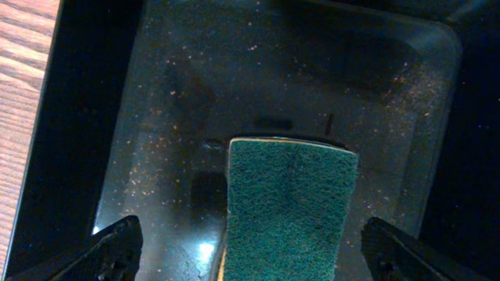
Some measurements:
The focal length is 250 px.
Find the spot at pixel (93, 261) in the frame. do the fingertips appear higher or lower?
higher
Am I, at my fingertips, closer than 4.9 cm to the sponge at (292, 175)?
yes
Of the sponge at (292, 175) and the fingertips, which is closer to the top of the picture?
the sponge at (292, 175)
